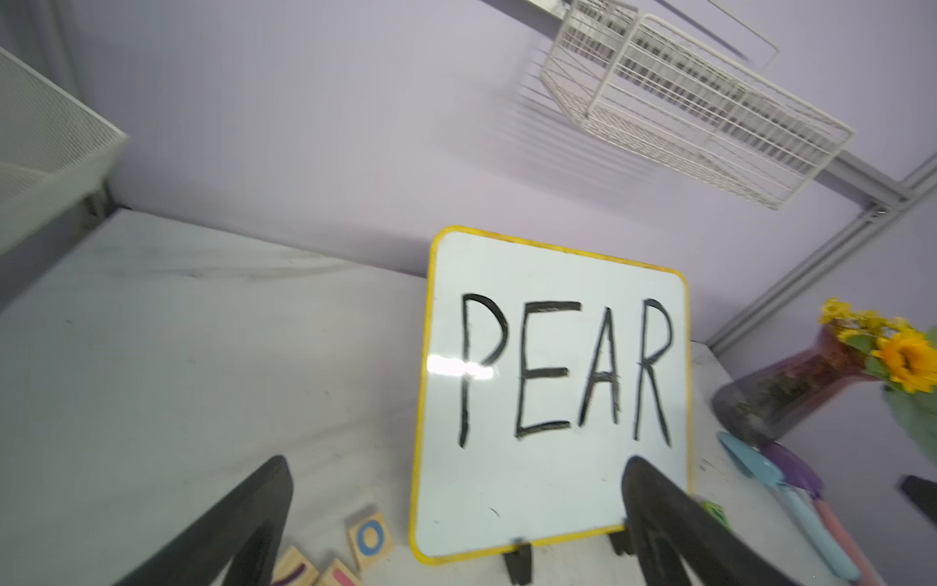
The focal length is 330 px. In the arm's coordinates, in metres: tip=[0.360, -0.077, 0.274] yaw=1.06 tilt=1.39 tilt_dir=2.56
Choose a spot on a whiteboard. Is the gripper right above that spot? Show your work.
Whiteboard: pixel (532, 308)
Going straight down, the gripper lands: below the image
Gap right in the image ≈ 0.115 m
Gap up in the image ≈ 0.212 m
Image right, in the arm's axes = (cos(yaw), sin(yaw)) = (cos(1.06), sin(1.06)) = (0.489, 0.872)
Image up, in the arm's axes = (-sin(yaw), cos(yaw)) = (-0.872, 0.489)
Move = gap right · image right + gap up · image up = 0.115 · (0.489, 0.872) + 0.212 · (-0.872, 0.489) = (-0.129, 0.204) m
New position = tip + move = (0.360, -0.077) + (-0.129, 0.204) = (0.231, 0.127) m
Distance to move = √((-0.129)² + 0.204²) = 0.241 m
Lined up (within 0.02 m)? 0.241 ≥ 0.02, so no
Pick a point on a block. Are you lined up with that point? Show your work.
Block: pixel (369, 535)
Going straight down, the gripper lands: below the image
Gap right in the image ≈ 0.011 m
Gap up in the image ≈ 0.056 m
Image right, in the arm's axes = (cos(yaw), sin(yaw)) = (cos(1.06), sin(1.06)) = (0.489, 0.872)
Image up, in the arm's axes = (-sin(yaw), cos(yaw)) = (-0.872, 0.489)
Move = gap right · image right + gap up · image up = 0.011 · (0.489, 0.872) + 0.056 · (-0.872, 0.489) = (-0.043, 0.037) m
New position = tip + move = (0.360, -0.077) + (-0.043, 0.037) = (0.317, -0.040) m
Distance to move = √((-0.043)² + 0.037²) = 0.057 m
Lined up (within 0.02 m)? 0.057 ≥ 0.02, so no
